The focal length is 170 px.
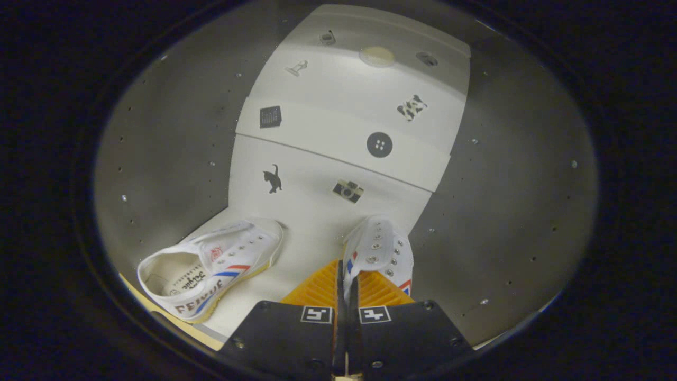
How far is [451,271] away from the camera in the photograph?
0.466 ft

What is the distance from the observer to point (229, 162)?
0.761 feet

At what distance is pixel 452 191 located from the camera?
0.199 meters

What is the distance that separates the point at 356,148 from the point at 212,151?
0.206 m

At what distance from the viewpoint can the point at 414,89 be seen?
0.182 m

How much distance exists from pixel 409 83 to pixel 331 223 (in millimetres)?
273

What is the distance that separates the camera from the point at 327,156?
22.6 centimetres

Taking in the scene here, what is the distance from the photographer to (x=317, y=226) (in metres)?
0.271

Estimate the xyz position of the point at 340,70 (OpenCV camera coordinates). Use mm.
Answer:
(-4, -191, 174)

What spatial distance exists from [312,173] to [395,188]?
0.121m

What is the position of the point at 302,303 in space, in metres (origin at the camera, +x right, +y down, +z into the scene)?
(-0.025, 0.078, 0.080)

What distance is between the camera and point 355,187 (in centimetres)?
24.4

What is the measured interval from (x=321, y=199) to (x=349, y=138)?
0.362 ft

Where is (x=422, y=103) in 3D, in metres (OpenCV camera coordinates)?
(0.112, -0.145, 0.191)

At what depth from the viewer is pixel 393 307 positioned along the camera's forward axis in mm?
69

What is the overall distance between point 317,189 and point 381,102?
0.168m

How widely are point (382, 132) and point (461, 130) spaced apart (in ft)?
0.426

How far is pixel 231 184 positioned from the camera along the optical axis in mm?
252
